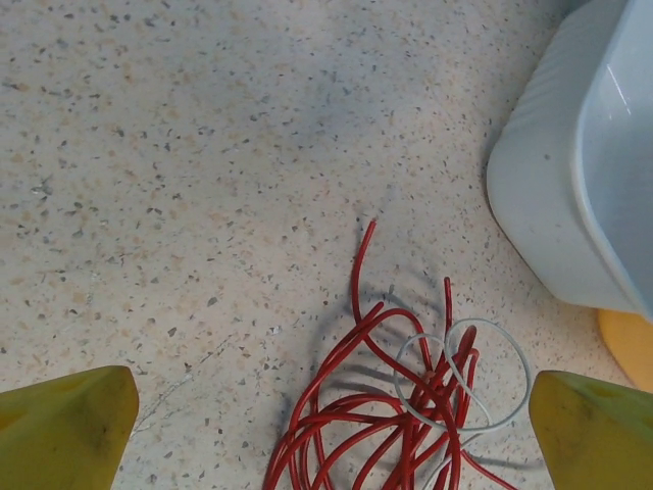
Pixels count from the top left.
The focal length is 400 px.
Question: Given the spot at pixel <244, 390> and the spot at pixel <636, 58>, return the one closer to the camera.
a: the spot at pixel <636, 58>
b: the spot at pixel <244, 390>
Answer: b

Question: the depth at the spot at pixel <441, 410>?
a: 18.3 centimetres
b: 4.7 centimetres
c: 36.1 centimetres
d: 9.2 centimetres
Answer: a

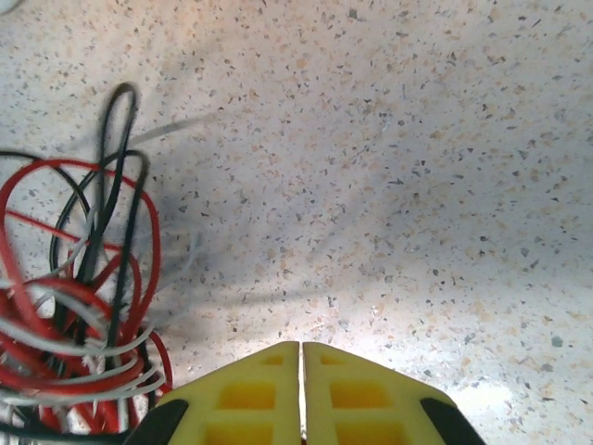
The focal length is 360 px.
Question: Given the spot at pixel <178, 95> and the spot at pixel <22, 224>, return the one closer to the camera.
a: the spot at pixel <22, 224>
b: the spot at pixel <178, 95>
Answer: b

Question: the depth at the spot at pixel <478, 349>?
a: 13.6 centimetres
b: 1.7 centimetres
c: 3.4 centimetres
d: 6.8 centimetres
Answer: a

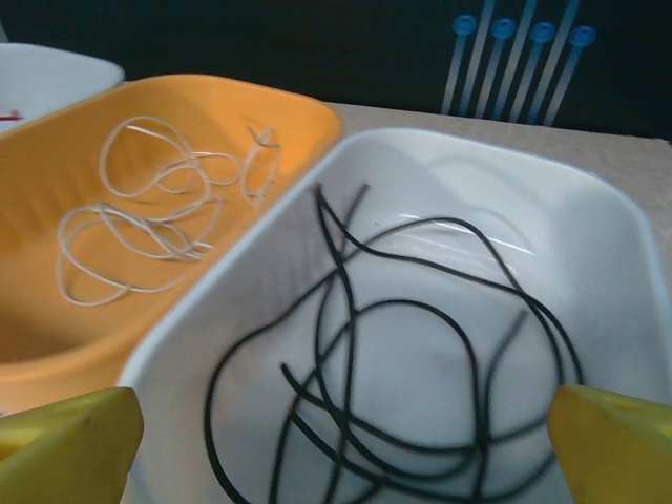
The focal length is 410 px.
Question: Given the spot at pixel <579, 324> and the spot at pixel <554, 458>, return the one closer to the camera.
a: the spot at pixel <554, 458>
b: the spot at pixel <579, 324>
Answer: a

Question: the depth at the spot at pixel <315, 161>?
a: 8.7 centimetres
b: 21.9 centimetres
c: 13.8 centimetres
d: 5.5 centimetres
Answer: b

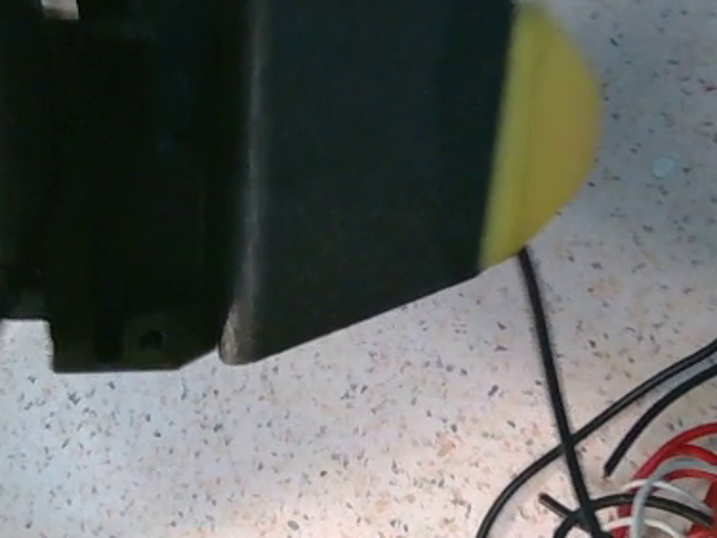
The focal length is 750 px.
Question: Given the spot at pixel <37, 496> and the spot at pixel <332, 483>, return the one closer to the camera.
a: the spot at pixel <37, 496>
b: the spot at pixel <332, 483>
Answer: b

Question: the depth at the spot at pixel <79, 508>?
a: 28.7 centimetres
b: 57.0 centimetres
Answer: a

